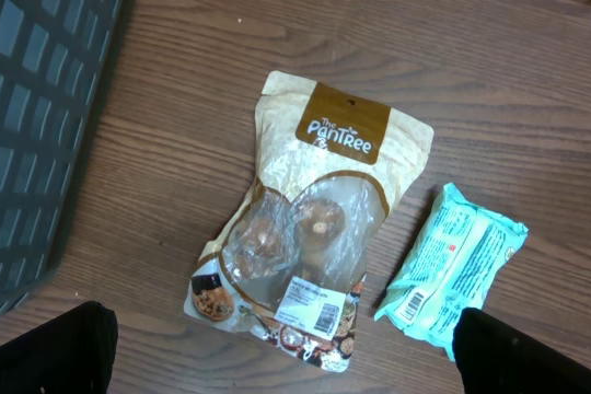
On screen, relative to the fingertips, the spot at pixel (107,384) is lower.
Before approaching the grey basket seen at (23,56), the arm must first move 14.1 cm left and 5.7 cm up.
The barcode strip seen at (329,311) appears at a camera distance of 27.6 cm.
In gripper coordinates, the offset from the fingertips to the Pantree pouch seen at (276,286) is 0.4 cm left, 11.3 cm down and 15.0 cm forward.
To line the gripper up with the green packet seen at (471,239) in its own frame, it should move 15.2 cm right and 8.2 cm down.
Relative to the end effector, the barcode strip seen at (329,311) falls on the right.
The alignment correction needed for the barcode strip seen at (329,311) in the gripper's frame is 3.8 cm right and 12.9 cm down.
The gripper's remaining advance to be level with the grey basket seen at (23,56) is 13.6 cm.
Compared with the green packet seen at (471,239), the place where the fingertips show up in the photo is lower.
